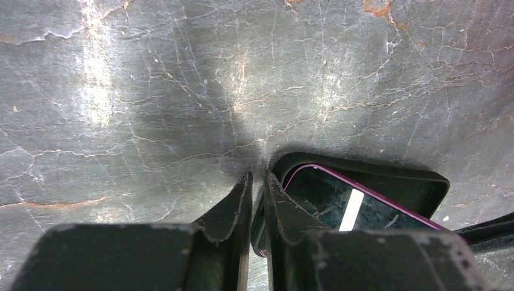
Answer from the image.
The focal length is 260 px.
Prompt: Suppose a robot drags the purple-edged dark-screened phone at [345, 204] a little to the right. Relative to the image, is that away from the centre or toward the centre?
A. toward the centre B. away from the centre
Response: B.

Prompt: To push the black phone case at [416, 188] off the nearer of the photo's left and right edges, which side of it do I poke, right or left?
A. right B. left
Response: B.

